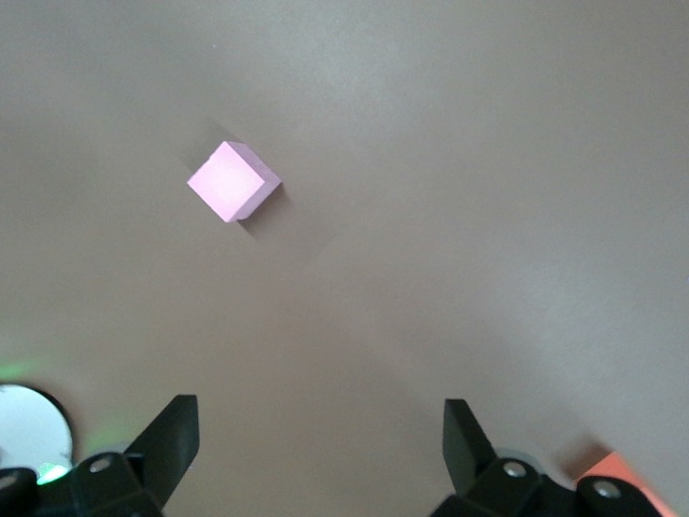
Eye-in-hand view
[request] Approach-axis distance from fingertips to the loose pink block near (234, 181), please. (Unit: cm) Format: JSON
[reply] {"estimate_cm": 27.7}
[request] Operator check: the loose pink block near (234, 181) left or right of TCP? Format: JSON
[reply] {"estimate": "left"}
